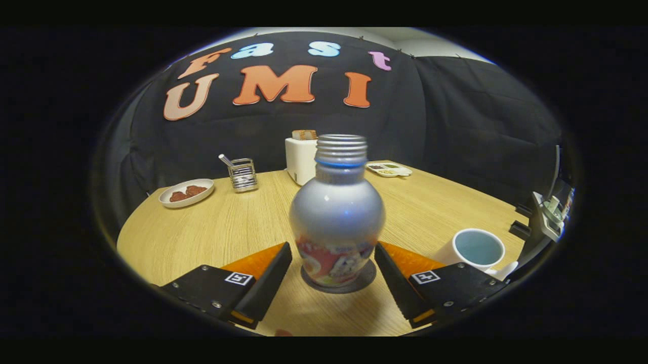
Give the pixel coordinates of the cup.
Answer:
(476,251)

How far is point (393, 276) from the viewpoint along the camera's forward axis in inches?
3.56

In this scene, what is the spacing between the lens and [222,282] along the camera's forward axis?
0.06 meters

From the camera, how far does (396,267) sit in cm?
9.3

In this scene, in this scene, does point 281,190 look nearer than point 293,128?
Yes

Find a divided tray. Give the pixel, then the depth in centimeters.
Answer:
(389, 169), 53.7 centimeters

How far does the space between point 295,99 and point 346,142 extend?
537mm

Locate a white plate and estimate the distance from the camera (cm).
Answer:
(186,192), 35.2 cm

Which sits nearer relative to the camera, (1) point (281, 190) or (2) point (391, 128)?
(1) point (281, 190)

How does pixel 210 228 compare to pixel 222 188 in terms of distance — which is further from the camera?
pixel 222 188

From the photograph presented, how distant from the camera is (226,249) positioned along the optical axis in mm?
195

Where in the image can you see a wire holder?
(242, 175)

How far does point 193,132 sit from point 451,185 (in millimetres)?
900

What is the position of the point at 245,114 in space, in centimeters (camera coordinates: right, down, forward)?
(-27.9, -29.0, 46.3)

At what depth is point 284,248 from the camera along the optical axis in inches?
5.05

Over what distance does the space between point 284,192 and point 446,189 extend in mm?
446

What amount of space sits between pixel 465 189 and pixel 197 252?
0.67m

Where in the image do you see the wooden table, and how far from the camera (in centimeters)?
(212, 227), 24.0 centimeters

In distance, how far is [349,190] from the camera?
8.8cm

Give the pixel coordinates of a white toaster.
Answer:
(300, 158)

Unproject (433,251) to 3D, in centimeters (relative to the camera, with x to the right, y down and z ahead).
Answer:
(15.7, 10.6, 19.4)

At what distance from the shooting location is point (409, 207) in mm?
320

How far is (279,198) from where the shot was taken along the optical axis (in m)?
0.35
